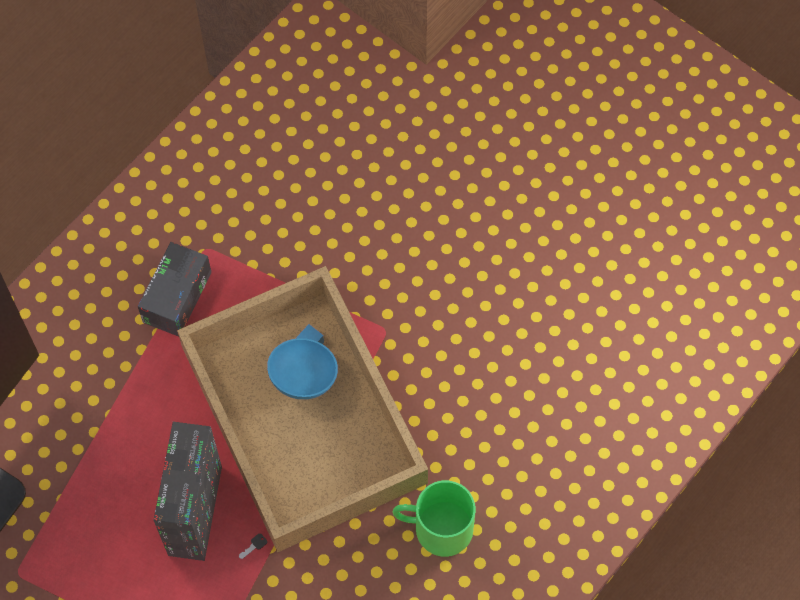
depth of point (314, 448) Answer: 3.17 metres.
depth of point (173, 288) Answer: 3.21 metres.
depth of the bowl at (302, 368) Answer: 3.20 metres.
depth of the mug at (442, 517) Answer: 3.13 metres.
